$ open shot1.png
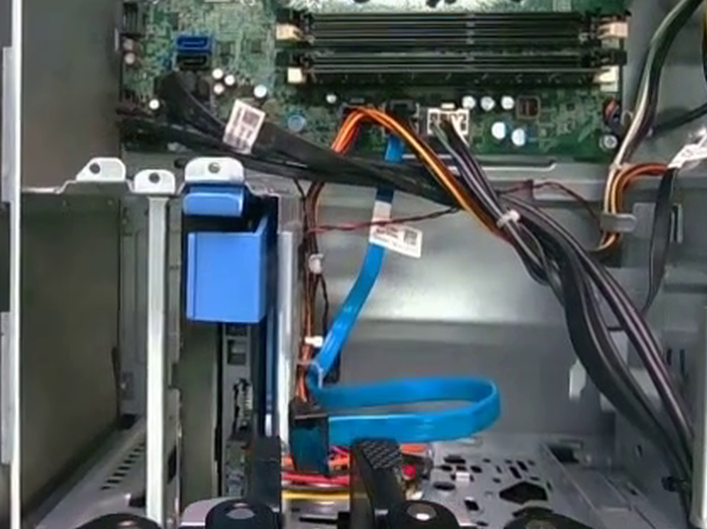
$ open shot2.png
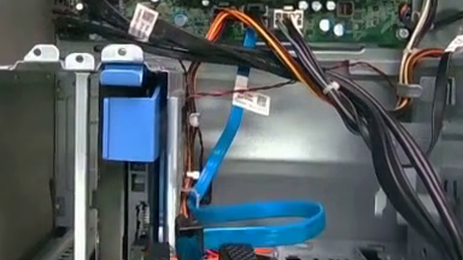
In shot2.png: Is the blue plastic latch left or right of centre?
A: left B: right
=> A
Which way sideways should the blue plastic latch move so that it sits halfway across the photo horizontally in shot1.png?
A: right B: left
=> A
